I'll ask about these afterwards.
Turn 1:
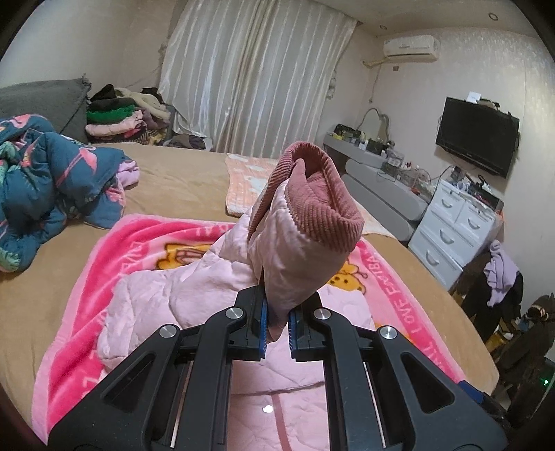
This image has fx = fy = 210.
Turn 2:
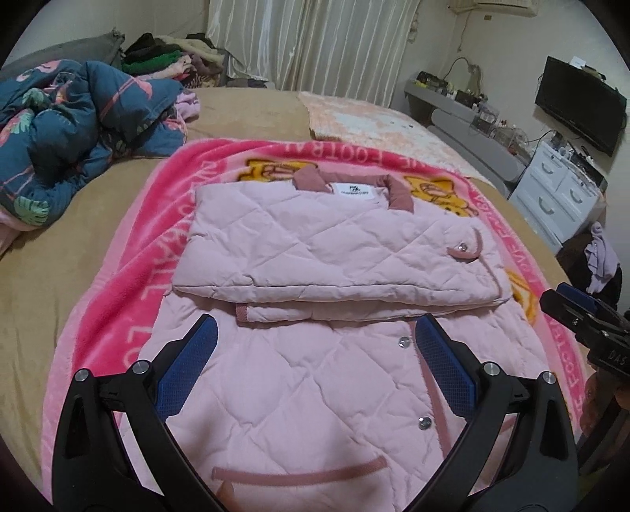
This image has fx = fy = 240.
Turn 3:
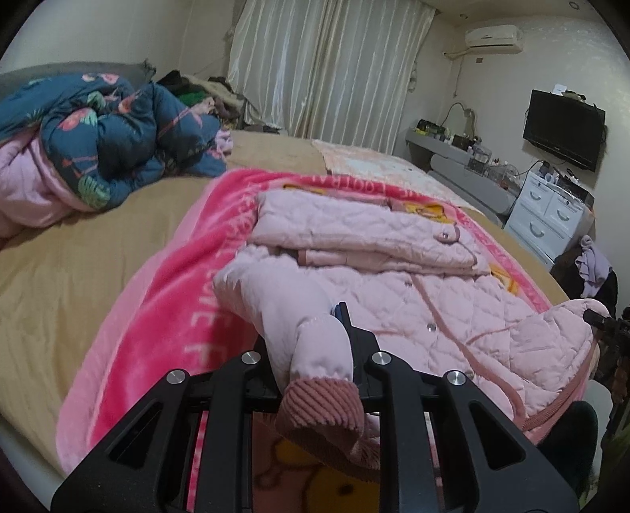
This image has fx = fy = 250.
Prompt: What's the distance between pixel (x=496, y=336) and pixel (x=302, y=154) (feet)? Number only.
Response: 3.9

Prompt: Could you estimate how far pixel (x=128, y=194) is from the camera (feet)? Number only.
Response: 1.8

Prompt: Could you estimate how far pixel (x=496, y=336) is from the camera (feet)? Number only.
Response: 1.0

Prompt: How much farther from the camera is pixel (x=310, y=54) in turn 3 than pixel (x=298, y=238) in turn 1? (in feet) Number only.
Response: 6.4

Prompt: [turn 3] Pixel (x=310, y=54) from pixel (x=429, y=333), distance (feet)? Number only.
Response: 9.4

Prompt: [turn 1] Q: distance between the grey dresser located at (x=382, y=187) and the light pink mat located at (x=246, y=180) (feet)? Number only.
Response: 4.3

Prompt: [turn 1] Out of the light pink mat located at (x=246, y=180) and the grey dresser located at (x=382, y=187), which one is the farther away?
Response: grey dresser

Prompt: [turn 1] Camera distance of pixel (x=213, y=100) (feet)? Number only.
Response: 7.2

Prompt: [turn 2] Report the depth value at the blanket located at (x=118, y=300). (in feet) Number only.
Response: 0.7

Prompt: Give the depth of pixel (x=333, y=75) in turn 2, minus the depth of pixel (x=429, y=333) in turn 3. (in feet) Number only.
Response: 6.0

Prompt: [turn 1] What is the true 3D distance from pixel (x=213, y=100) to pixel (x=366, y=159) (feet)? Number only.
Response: 6.2

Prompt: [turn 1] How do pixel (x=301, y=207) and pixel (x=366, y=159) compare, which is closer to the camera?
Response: pixel (x=301, y=207)

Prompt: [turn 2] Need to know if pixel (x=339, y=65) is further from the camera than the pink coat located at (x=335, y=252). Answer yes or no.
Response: Yes.

